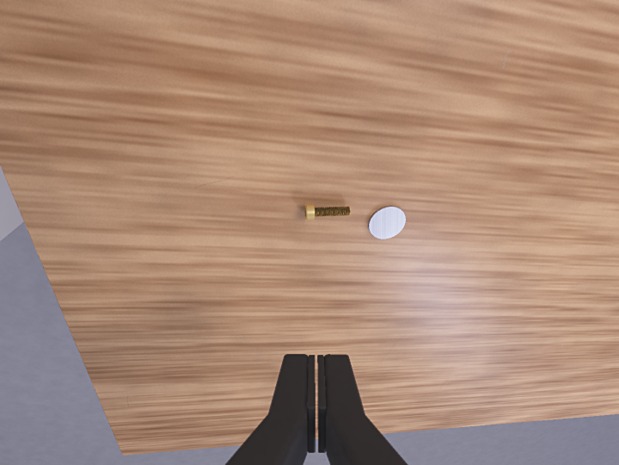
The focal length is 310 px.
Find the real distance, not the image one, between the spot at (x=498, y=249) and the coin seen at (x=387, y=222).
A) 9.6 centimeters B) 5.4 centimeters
A

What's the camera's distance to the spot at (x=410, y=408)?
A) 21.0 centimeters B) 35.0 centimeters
B

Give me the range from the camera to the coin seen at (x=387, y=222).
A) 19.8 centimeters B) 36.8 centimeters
A

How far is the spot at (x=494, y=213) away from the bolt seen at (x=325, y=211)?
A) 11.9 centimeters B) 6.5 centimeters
A

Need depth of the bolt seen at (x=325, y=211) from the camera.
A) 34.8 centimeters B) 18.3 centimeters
B

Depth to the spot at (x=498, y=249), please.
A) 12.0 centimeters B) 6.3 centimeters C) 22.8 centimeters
C

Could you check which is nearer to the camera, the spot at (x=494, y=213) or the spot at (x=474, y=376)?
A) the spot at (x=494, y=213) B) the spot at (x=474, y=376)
A

